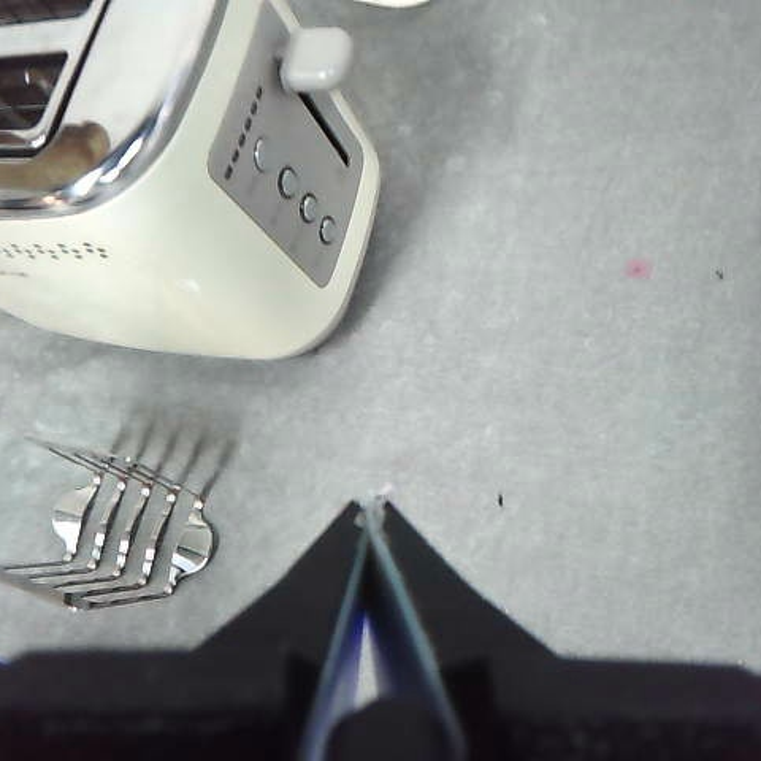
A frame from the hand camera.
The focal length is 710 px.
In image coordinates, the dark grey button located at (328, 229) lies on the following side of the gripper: left.
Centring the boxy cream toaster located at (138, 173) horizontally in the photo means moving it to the right.
